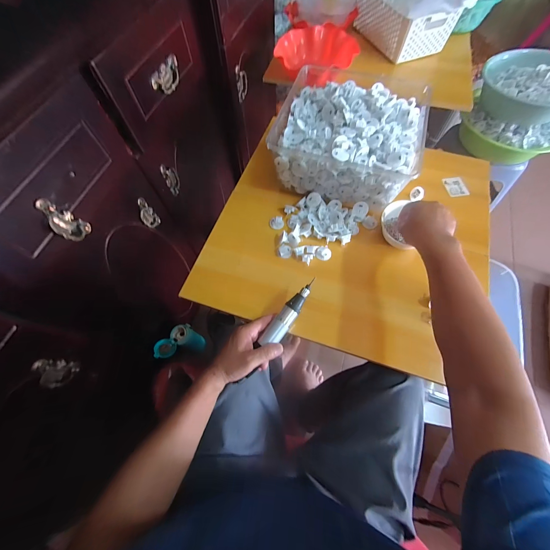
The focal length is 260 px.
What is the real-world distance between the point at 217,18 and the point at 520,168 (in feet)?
3.49

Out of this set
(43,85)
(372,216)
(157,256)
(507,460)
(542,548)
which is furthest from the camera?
(157,256)

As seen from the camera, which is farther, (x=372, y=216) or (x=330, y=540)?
(x=372, y=216)

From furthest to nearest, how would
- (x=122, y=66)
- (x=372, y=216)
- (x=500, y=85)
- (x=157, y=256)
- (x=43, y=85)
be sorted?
(x=500, y=85)
(x=157, y=256)
(x=372, y=216)
(x=122, y=66)
(x=43, y=85)

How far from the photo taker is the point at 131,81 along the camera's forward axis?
435 millimetres

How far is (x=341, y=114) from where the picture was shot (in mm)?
541

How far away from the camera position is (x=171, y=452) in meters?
0.37

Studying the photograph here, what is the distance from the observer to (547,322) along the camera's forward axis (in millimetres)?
909

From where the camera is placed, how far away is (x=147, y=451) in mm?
356

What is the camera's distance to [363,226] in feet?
1.95

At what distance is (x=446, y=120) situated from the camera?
116.2 centimetres

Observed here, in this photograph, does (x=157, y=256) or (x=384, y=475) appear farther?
(x=157, y=256)

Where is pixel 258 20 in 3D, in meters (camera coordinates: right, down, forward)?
(-0.044, -0.687, 0.698)

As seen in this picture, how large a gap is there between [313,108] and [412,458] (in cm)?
71.6

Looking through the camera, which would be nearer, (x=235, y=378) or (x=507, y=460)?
(x=507, y=460)

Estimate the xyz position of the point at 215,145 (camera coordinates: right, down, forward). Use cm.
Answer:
(-17.6, -38.2, 76.0)

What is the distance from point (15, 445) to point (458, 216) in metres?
0.93

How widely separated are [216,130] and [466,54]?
0.81 metres

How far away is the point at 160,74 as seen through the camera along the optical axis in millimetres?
485

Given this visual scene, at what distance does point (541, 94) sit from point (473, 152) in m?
0.20

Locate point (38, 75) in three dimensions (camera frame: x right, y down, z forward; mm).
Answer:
(-292, -247, 319)

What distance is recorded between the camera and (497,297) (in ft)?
2.57

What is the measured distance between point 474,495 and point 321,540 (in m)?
0.17
